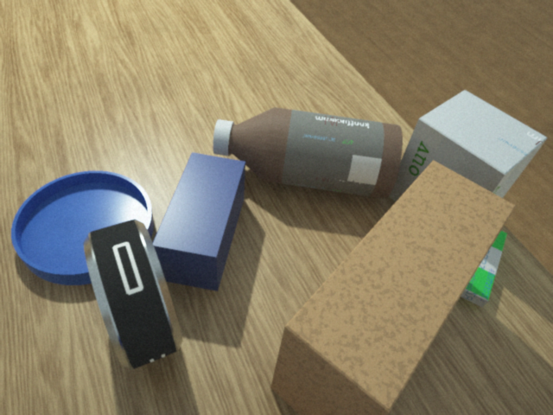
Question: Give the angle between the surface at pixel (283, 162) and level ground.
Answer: Approx. 72°.

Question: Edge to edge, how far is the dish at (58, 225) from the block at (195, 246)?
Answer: Approx. 2 centimetres.

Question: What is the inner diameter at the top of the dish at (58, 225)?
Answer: Approx. 9 centimetres.

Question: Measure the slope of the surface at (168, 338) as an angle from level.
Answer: Approx. 77°.

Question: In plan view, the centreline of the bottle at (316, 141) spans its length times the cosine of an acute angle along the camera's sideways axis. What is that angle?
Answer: Approx. 7°.

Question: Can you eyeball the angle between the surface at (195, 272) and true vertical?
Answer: Approx. 0°.

